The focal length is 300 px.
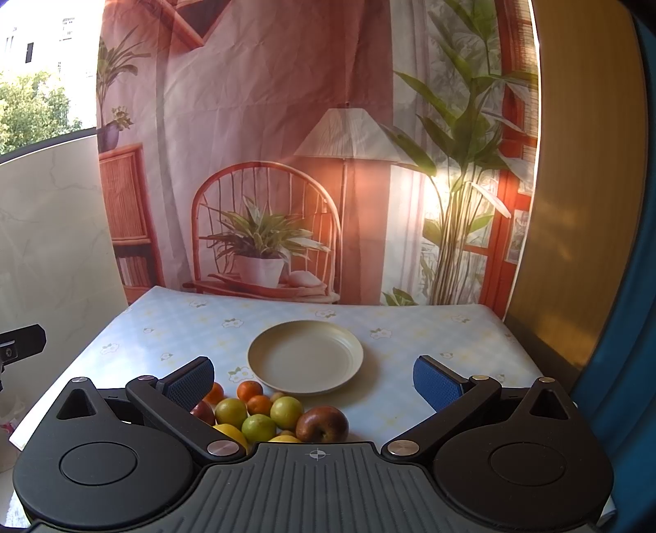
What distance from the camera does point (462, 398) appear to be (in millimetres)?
76

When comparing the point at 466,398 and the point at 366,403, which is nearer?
the point at 466,398

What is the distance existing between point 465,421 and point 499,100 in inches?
30.62

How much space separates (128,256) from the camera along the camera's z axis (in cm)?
85.2

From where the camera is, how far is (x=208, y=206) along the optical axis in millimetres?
754

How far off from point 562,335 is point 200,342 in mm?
935

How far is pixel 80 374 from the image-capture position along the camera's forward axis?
45.6cm

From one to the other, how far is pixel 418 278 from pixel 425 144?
34.5cm

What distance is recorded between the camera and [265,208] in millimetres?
737

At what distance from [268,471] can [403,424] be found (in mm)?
403

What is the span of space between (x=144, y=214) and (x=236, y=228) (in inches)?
11.64

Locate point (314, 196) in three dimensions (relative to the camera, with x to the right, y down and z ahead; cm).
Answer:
(0.0, -21.4, 70.9)

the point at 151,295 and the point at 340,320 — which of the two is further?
the point at 151,295

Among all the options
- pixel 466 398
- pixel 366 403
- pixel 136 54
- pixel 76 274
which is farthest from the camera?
pixel 76 274

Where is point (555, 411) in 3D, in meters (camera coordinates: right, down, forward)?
(0.071, 0.036, 0.063)

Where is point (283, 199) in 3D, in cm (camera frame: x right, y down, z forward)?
(-7.4, -21.1, 72.0)

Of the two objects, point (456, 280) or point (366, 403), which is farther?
point (456, 280)

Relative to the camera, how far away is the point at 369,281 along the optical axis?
80.4cm

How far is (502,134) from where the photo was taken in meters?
0.57

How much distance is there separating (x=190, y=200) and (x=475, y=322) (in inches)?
30.43

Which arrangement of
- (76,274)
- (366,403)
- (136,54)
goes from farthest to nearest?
(76,274), (136,54), (366,403)

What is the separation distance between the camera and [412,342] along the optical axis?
0.57 metres

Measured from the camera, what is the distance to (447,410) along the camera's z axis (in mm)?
71
